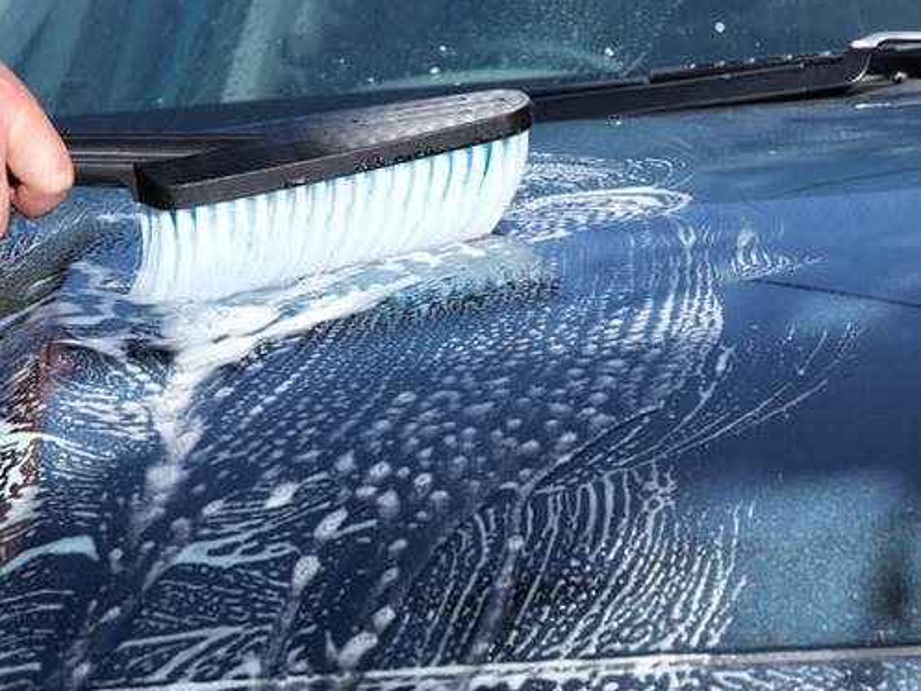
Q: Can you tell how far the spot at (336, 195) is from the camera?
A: 1.068 m
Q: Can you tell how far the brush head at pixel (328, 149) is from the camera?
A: 1.083 m
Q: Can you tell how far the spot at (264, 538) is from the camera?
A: 0.865 m
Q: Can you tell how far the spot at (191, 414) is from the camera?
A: 0.930 m
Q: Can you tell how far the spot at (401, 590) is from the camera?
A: 0.844 m
